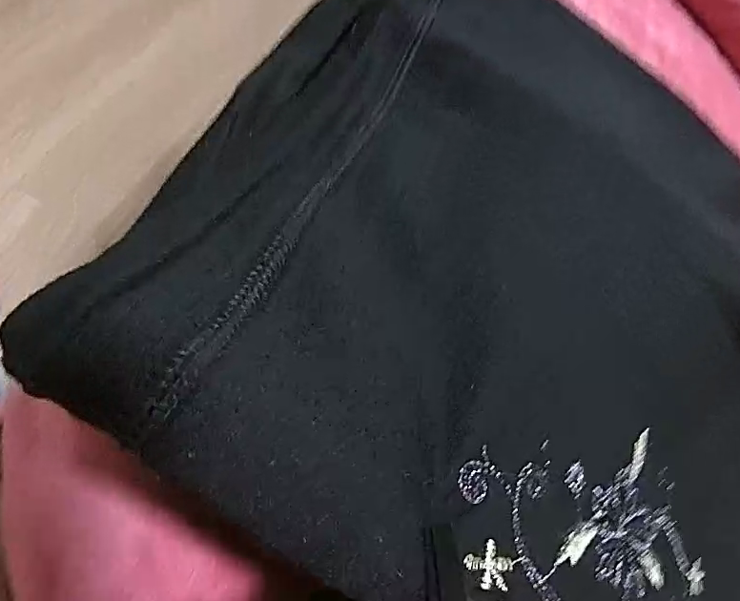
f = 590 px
How much extra distance from the camera does the black pants at pixel (512, 309) have compared with pixel (256, 273)? In millimetres, please. Tell me briefly.
The black pants at pixel (512, 309) sits 60 mm further back.
Pixel (261, 301) or pixel (480, 297), farther from camera? Tell me briefly.
Pixel (480, 297) is the more distant one.
What depth does the camera see the pink bed at pixel (112, 559) at? In millimetres, please. Tell me briefly.
It's roughly 87 mm from the lens.
What depth does the camera see the glittery embroidery at pixel (593, 549) at? In millimetres, please. Tell me briefly.
Maybe 156 mm.
